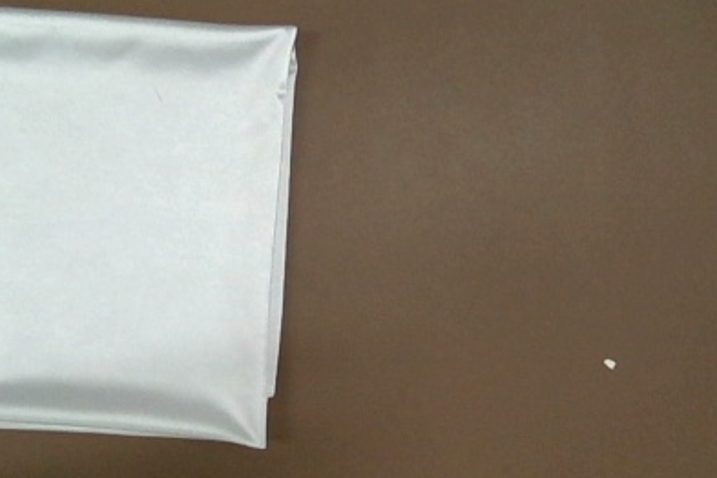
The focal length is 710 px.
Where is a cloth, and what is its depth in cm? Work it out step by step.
Location: (30, 205)
Opposite edges: (9, 428), (36, 11)
Span in pixels = √((36 − 9)² + (428 − 11)²) = 418 px
Actual span ≈ 34.8 cm
Depth = focal length × actual span / span in pixels = 710 × 34.8 / 418 = 59.1 cm
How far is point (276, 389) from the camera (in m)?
0.606
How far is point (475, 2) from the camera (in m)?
0.593
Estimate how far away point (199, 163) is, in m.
0.590
